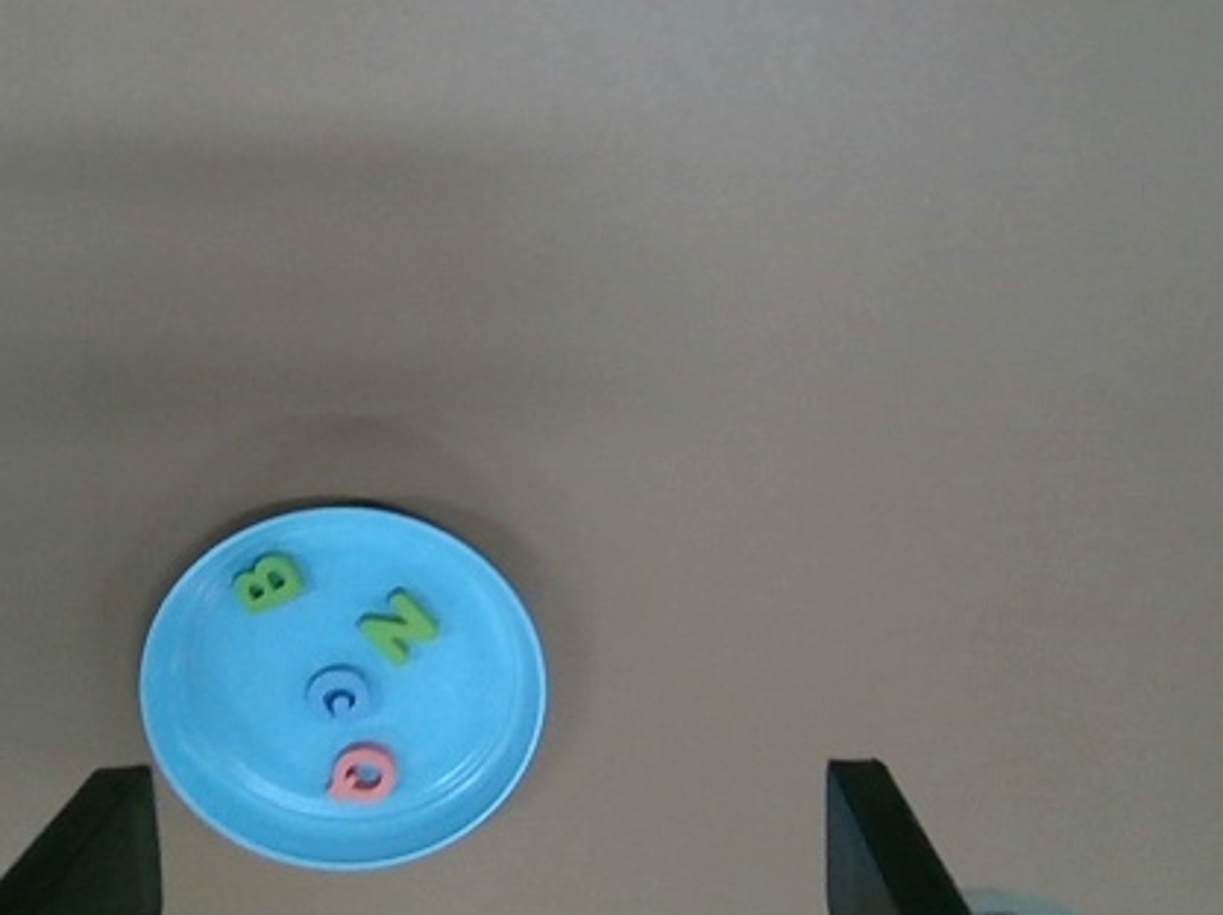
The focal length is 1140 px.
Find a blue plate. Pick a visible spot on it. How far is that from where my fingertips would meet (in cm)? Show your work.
Where the fingertips would meet: pixel (492, 784), depth: about 16.4 cm
Blue plate: pixel (209, 717), depth: about 57.0 cm
Ahead = object depth - fingertip depth = 57.0 - 16.4 = 40.6 cm
Right of the fingertips: about -16.9 cm
Down from the fingertips: about 11.5 cm
Total distance = sqrt(ahead^2 + right^2 + down^2) = sqrt(40.6^2 + (-16.9)^2 + 11.5^2) = 45.5 cm
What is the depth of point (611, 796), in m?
0.61
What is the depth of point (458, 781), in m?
0.58
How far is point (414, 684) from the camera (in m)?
0.58
